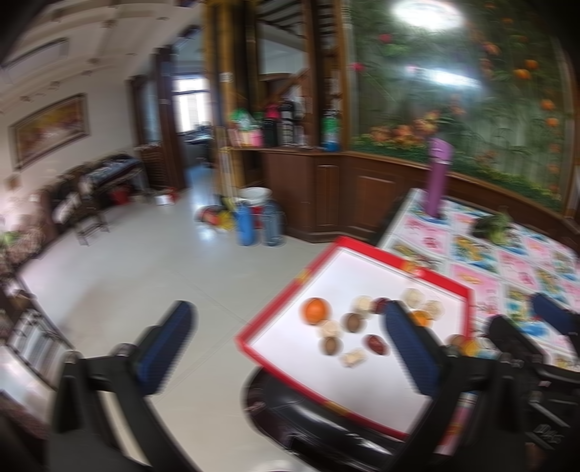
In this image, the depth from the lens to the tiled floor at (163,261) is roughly 1.67 m.
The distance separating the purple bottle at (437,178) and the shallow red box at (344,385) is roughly 0.56 m.
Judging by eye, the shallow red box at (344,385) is 0.20 m from the camera.
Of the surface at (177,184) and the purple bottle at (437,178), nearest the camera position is the purple bottle at (437,178).
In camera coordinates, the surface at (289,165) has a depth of 1.57 m.
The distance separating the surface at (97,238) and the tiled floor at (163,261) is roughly 1.45 m.
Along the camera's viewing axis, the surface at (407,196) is 0.64 m out.
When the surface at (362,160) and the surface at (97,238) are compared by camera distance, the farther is the surface at (97,238).
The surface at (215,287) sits 1.42 m from the camera.
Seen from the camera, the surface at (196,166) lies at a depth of 4.21 m.
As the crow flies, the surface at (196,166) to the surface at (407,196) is 4.46 m.
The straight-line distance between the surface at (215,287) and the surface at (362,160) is 1.30 m.
